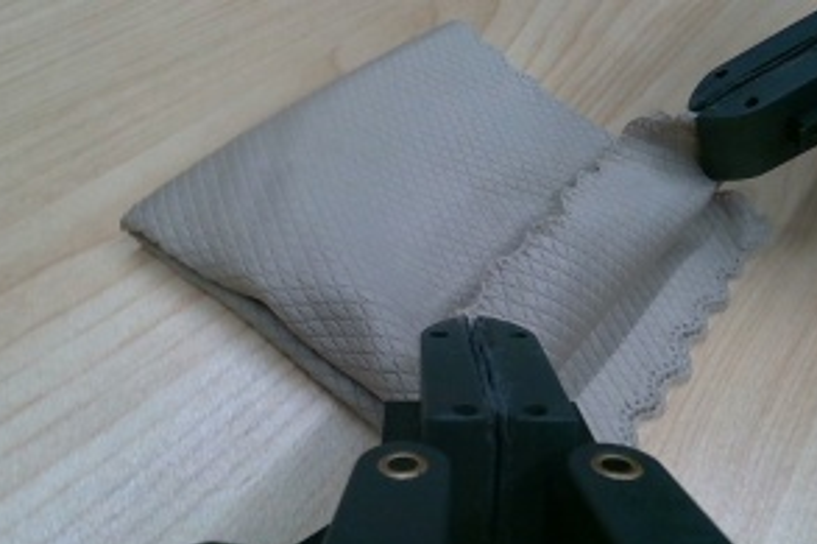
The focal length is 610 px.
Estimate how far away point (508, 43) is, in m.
0.215
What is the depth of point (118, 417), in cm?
12.3
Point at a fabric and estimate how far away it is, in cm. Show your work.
Pixel: (428, 199)
Edge pixels: (305, 101), (671, 379)
Size in the image = √((671 − 305)² + (379 − 101)²) = 460 px
Physical size ≈ 11.9 cm
Depth = focal length × physical size / size in the image = 610 × 11.9 / 460 = 15.8 cm
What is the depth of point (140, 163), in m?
0.160
